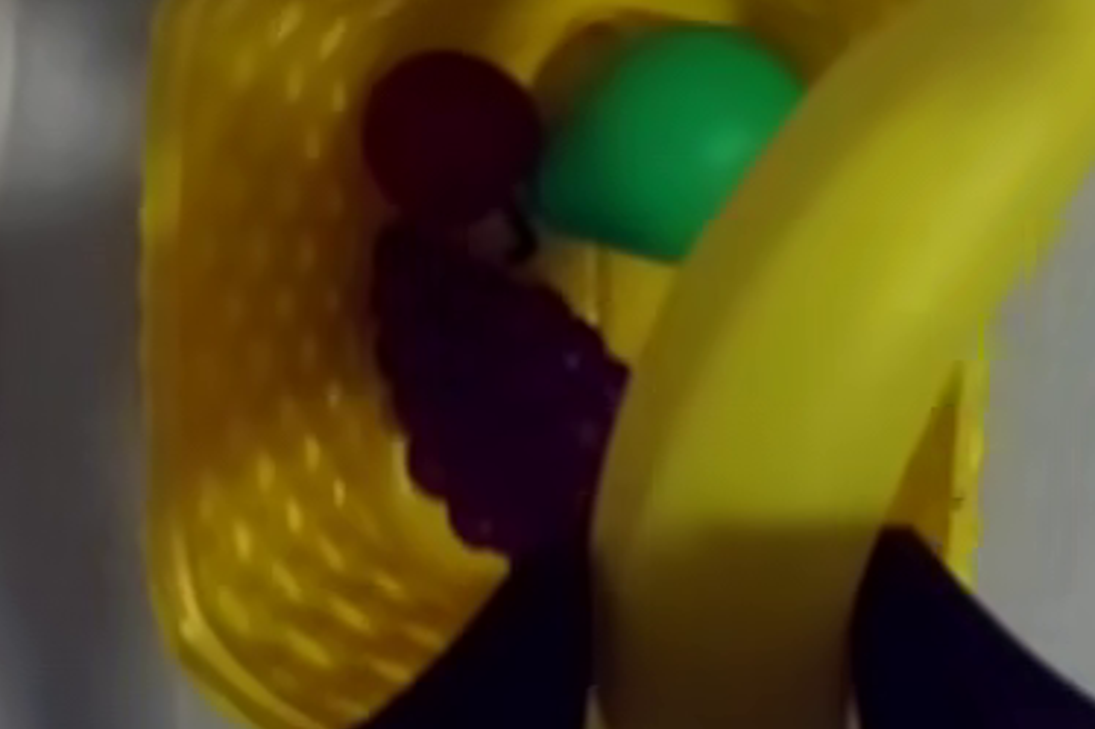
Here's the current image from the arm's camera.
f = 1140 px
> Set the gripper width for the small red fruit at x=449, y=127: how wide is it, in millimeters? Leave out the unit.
52
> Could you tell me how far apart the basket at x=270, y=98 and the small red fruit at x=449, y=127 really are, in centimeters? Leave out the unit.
4.9
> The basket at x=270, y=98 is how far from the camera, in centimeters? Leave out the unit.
28.0
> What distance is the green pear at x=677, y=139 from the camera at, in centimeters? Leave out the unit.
28.8
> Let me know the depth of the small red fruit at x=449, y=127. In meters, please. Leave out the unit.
0.300
